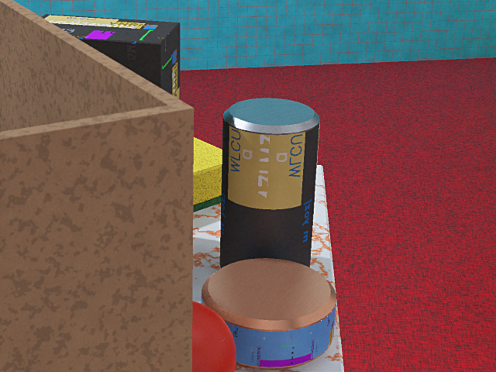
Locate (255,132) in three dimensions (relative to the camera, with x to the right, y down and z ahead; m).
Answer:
(0.005, -0.035, 0.567)

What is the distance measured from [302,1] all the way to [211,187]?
2.813 meters

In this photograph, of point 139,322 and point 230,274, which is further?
point 230,274

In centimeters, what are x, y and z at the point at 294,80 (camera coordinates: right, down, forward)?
(17.9, -40.5, 334.8)

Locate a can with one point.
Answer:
(273,311)

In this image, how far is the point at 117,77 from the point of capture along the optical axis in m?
0.321

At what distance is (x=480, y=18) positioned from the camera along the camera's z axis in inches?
144.23

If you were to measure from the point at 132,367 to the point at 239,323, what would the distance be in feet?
0.677

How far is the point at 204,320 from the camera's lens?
1.542 ft

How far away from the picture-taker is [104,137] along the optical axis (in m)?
0.274

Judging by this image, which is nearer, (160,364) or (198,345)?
(160,364)

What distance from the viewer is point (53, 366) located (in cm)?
29.4

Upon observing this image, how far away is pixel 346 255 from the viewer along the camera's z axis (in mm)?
2048

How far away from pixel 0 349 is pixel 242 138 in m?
0.313

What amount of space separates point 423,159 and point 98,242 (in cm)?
241.5

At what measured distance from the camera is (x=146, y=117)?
0.916 ft

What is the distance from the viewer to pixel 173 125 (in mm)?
286

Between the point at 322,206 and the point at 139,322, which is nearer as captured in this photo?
the point at 139,322
